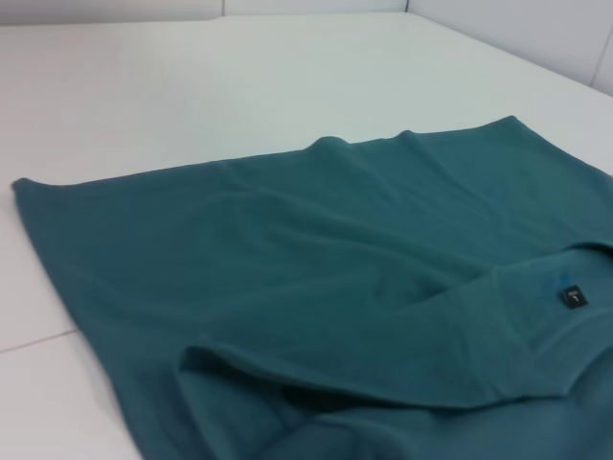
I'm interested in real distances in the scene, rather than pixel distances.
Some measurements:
Find the distance between the point at (374, 414) and the point at (464, 33). Roughly is fine. Answer in a sentence.
The distance from the point at (374, 414) to the point at (464, 33) is 88 centimeters.
Let me check the distance from the point at (308, 384) to the point at (261, 62). Roughly is fine. Answer in a sentence.
The Euclidean distance from the point at (308, 384) to the point at (261, 62) measures 54 centimeters.
What's the range from the camera to the point at (374, 414)? Roughly is fine. Answer in a sentence.
The camera is separated from the point at (374, 414) by 30 centimeters.
Give an estimate of the distance between the point at (103, 68) and the point at (463, 326). Roughly is fine. Answer in a sentence.
The point at (463, 326) lies at a distance from the point at (103, 68) of about 50 centimeters.
what depth is the point at (591, 286) at
Roughly is fine. Answer in a sentence.
From the lens, the point at (591, 286) is about 42 centimeters away.
Does the point at (464, 33) fall at a range of less than 70 centimeters from the camera?
No
Please tell me the depth of the point at (103, 68) as seen from the camera. Roughly is fine. Answer in a sentence.
By my estimate, the point at (103, 68) is 66 centimeters from the camera.
What distance is the point at (308, 384) from the camera at? Roughly is fine. Answer in a sentence.
In camera coordinates, the point at (308, 384) has a depth of 31 centimeters.
